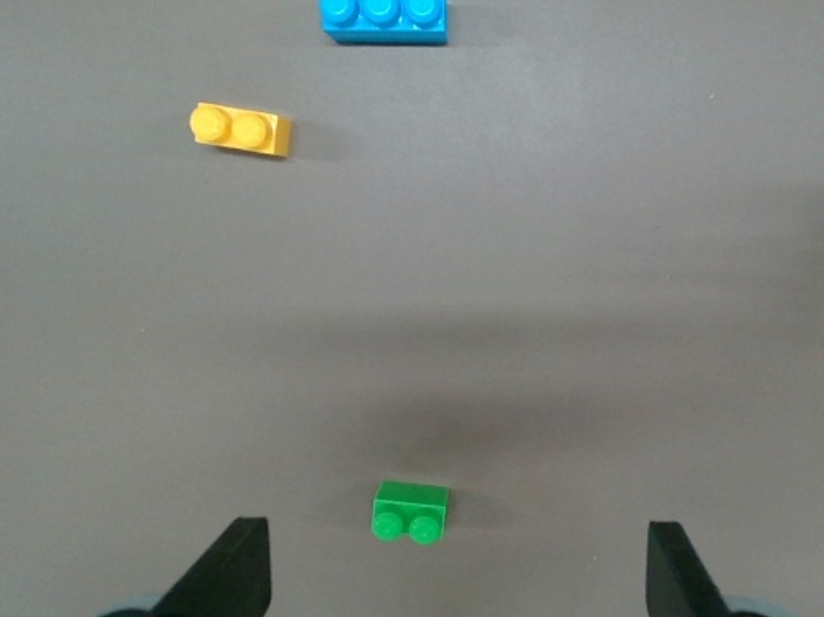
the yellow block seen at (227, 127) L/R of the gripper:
left
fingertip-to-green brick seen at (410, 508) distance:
42.1 centimetres
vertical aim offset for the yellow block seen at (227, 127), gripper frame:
up: 15.9 centimetres
